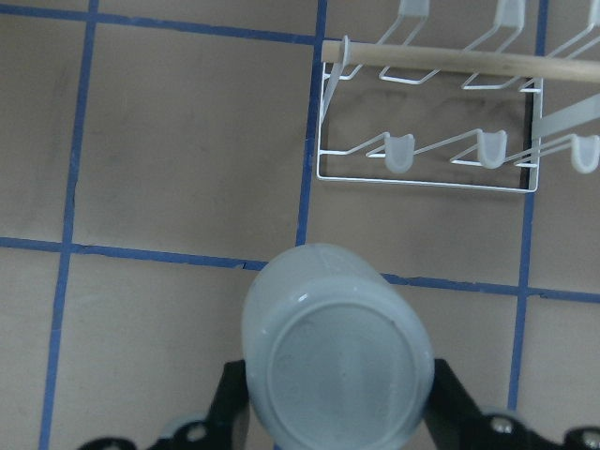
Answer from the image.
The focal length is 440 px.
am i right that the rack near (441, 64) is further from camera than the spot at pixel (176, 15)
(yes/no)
no
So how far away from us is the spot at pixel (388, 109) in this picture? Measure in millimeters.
456
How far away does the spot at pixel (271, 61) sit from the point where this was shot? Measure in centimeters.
45.2
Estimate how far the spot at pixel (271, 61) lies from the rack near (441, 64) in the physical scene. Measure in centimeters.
21.9
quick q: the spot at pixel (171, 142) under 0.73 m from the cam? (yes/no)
yes
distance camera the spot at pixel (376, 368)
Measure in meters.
0.135
